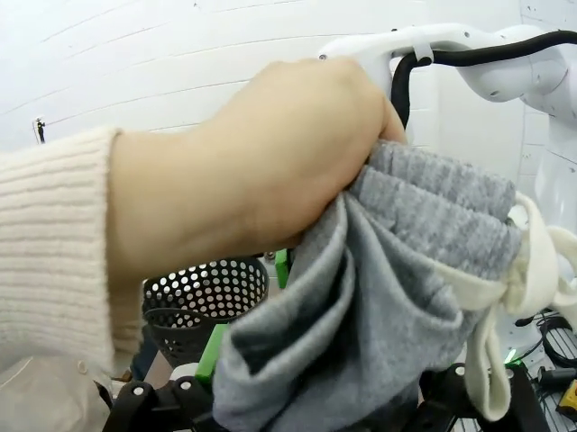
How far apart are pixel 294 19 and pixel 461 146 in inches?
42.01

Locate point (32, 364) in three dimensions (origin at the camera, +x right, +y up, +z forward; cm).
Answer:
(-40.2, -22.9, 36.4)

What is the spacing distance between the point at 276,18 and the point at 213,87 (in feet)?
1.55

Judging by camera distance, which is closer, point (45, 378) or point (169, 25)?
point (45, 378)

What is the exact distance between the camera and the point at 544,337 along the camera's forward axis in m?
0.66

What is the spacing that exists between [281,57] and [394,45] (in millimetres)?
1276

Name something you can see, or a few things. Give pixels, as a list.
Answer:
- cloth (389,297)
- cream knit sleeve (54,252)
- white drawstring (533,288)

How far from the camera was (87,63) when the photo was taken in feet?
4.80

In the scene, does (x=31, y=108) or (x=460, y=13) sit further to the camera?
(x=31, y=108)

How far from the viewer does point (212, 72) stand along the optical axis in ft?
4.92

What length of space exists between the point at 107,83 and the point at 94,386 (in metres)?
1.63

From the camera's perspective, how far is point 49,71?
146.9cm

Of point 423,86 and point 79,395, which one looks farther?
point 423,86

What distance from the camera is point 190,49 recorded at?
1.45 m

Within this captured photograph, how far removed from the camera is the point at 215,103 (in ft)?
5.12

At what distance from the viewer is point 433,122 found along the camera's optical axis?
4.910 feet

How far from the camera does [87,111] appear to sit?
1585mm

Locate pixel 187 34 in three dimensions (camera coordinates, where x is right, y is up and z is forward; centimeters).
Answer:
(-50.8, 94.4, 141.6)
